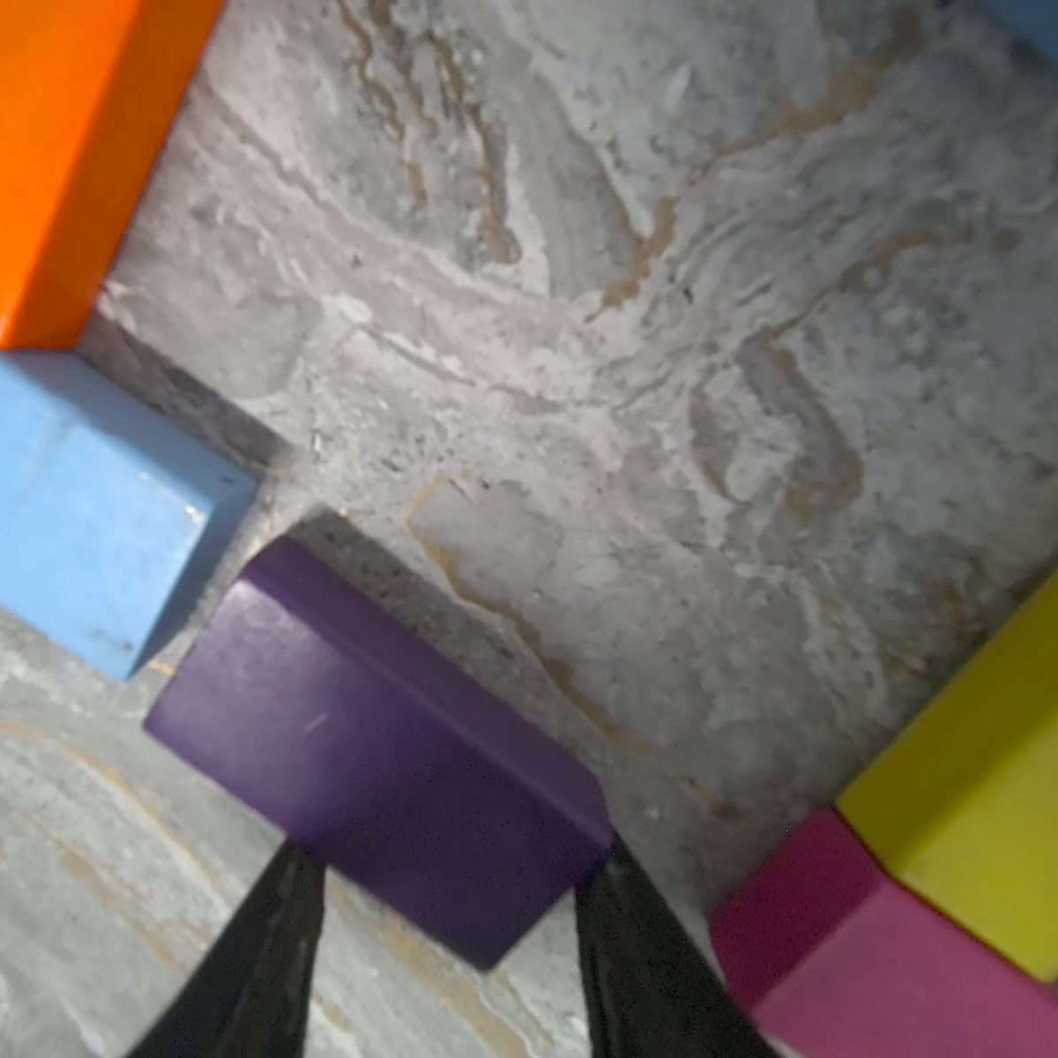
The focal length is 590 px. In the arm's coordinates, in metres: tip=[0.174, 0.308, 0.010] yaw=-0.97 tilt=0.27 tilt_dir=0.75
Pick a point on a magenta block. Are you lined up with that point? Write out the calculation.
Magenta block: at (852, 953)
Going straight down, the gripper lands at: (461, 857)
Offset right in the image ≈ 0.054 m
Offset up in the image ≈ -0.001 m
Image right, in the arm's axes = (cos(yaw), sin(yaw)) = (cos(-0.97), sin(-0.97)) = (0.565, -0.825)
Image up, in the arm's axes = (-sin(yaw), cos(yaw)) = (0.825, 0.565)
Move = offset right * image right + offset up * image up = 0.054 * (0.565, -0.825) + (-0.001) * (0.825, 0.565) = (0.030, -0.045) m
New position = tip + move = (0.174, 0.308) + (0.030, -0.045) = (0.204, 0.263) m
Distance to move = sqrt(0.030^2 + (-0.045)^2) = 0.054 m
Lined up (within 0.02 m)? 0.054 >= 0.02, so no
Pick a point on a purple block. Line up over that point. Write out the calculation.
Purple block: at (376, 733)
Going straight down, the gripper lands at: (461, 857)
Offset right in the image ≈ -0.012 m
Offset up in the image ≈ 0.027 m
Image right, in the arm's axes = (cos(yaw), sin(yaw)) = (cos(-0.97), sin(-0.97)) = (0.565, -0.825)
Image up, in the arm's axes = (-sin(yaw), cos(yaw)) = (0.825, 0.565)
Move = offset right * image right + offset up * image up = -0.012 * (0.565, -0.825) + 0.027 * (0.825, 0.565) = (0.015, 0.025) m
New position = tip + move = (0.174, 0.308) + (0.015, 0.025) = (0.189, 0.333) m
Distance to move = sqrt(0.015^2 + 0.025^2) = 0.029 m
Lined up already (within 0.02 m)? 0.029 >= 0.02, so no
